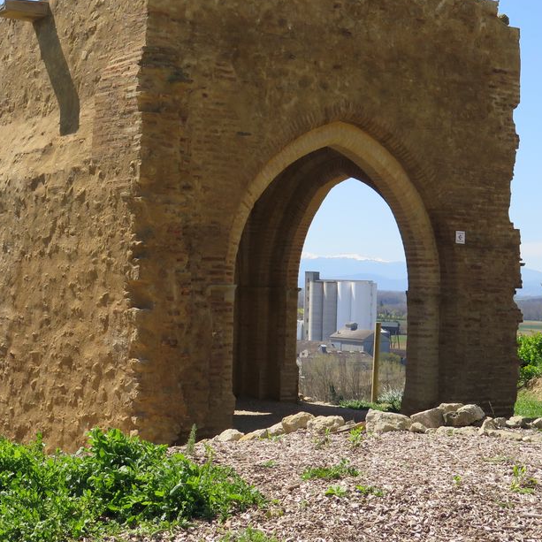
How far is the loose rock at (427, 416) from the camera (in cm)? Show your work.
Opposite edges: (411, 424), (442, 415)
Actual span ≈ 31.0 cm
Span in pixels = sqrt((442 - 411)^2 + (424 - 415)^2) = 32 px
Focal length ≈ 960 px
Distance from the camera = focal length * actual span / span in pixels = 960 * 31.0 / 32 = 930.0 cm
